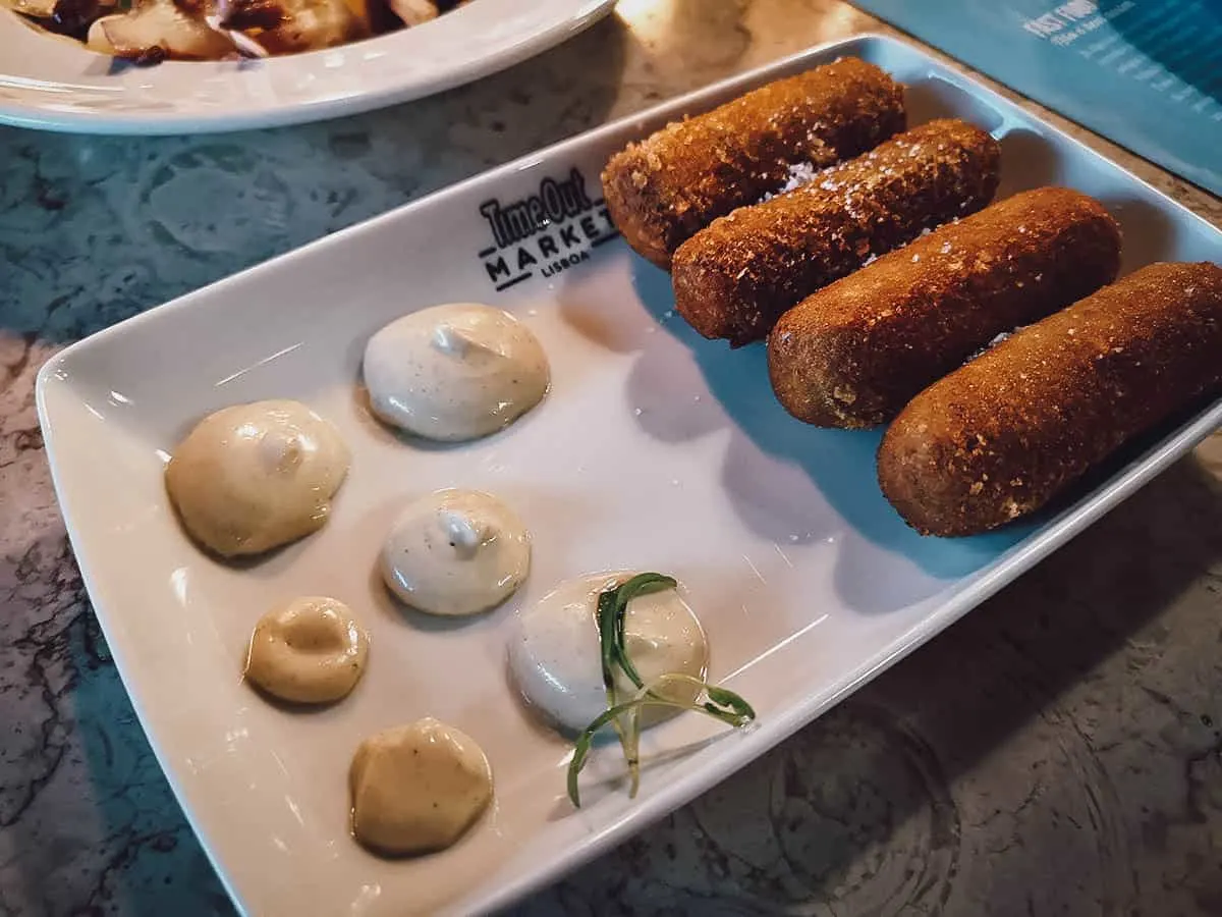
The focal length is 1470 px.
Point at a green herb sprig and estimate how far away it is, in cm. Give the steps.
Position in the image: (644, 693)
Opposite edges: (631, 796), (647, 574)
Apparent span = √((647 − 631)² + (796 − 574)²) = 223 px
Real span ≈ 3.8 cm
Distance from the camera = focal length × real span ÷ apparent span = 1470 × 3.8 ÷ 223 = 25.0 cm
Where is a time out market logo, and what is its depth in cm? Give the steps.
Position in the image: (544, 231)
Opposite edges: (482, 261), (604, 203)
Apparent span = √((604 − 482)² + (261 − 203)²) = 135 px
Real span ≈ 3.0 cm
Distance from the camera = focal length × real span ÷ apparent span = 1470 × 3.0 ÷ 135 = 32.7 cm
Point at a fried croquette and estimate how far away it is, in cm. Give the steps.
Position in the image: (939, 306)
Opposite edges: (775, 391), (1110, 215)
Apparent span = √((1110 − 775)² + (391 − 215)²) = 378 px
Real span ≈ 7.7 cm
Distance from the camera = focal length × real span ÷ apparent span = 1470 × 7.7 ÷ 378 = 29.9 cm
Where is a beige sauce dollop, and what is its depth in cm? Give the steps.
Position in the image: (578, 658)
Opposite edges: (509, 662), (705, 638)
Apparent span = √((705 − 509)² + (662 − 638)²) = 197 px
Real span ≈ 3.5 cm
Distance from the camera = focal length × real span ÷ apparent span = 1470 × 3.5 ÷ 197 = 26.1 cm
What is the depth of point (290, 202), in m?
0.359
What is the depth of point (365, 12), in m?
0.369
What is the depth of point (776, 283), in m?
0.313
